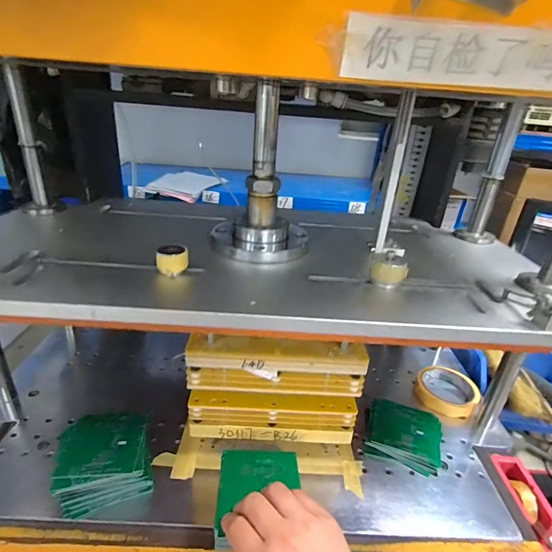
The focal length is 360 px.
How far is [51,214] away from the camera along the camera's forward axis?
0.552 m

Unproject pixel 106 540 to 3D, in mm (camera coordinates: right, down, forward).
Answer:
(-171, 267, 367)

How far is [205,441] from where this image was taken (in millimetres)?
462

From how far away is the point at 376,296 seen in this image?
0.416 m

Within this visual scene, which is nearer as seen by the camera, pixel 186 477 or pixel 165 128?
pixel 186 477

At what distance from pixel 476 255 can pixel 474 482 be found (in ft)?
0.968

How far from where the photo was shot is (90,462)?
39.0 centimetres

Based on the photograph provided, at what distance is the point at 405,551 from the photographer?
37.4cm

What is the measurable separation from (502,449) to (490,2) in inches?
20.64

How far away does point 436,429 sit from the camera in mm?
502

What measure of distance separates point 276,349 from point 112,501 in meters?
0.245

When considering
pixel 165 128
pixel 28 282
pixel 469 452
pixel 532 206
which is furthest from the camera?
pixel 165 128

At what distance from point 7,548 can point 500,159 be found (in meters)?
0.756

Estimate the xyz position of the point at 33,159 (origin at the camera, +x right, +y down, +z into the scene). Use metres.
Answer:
(-0.350, -0.168, 0.524)

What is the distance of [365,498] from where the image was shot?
1.372 feet

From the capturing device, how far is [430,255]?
51.7 cm

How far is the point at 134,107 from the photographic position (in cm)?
162.1

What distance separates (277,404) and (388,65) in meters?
0.352

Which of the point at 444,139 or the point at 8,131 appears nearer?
the point at 8,131

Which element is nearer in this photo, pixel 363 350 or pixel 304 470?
pixel 363 350

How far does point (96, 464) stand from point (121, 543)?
80 millimetres

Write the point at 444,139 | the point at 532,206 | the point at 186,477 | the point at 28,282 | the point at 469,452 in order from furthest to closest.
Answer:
the point at 532,206
the point at 444,139
the point at 469,452
the point at 186,477
the point at 28,282

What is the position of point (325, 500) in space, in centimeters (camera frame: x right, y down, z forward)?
(5.6, 25.6, 41.4)
